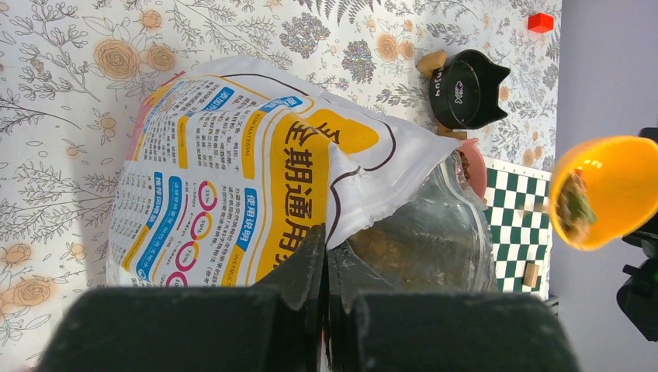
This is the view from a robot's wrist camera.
| 3D dist the surface at (610, 352) to the black cat-shaped bowl at (465, 93) | 68.7 cm |
| 3D dist the surface at (68, 187) to the surface at (19, 33) | 14.4 cm |
| 3D dist the surface at (638, 99) to the surface at (544, 50) | 20.3 cm |
| 3D dist the surface at (458, 71) to the surface at (603, 25) | 42.3 cm |
